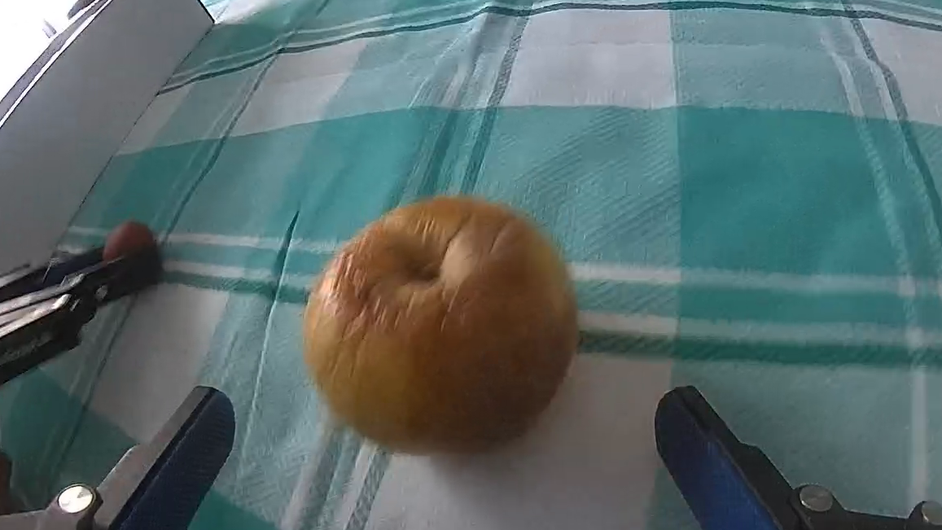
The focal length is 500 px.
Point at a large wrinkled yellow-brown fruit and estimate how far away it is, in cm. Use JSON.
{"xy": [440, 331], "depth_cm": 9.6}
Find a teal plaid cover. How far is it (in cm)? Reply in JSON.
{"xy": [792, 129], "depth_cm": 14.5}
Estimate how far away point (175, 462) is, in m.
0.08
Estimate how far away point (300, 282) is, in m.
0.19
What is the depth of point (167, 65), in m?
0.40
